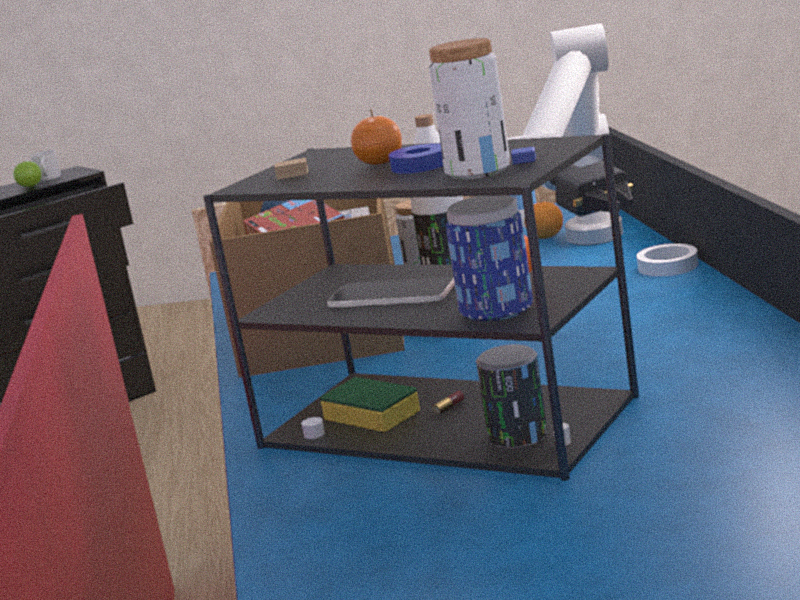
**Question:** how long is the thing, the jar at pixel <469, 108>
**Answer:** around 0.15 m

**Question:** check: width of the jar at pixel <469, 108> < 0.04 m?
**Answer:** no

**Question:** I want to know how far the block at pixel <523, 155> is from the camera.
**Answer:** around 1.45 m

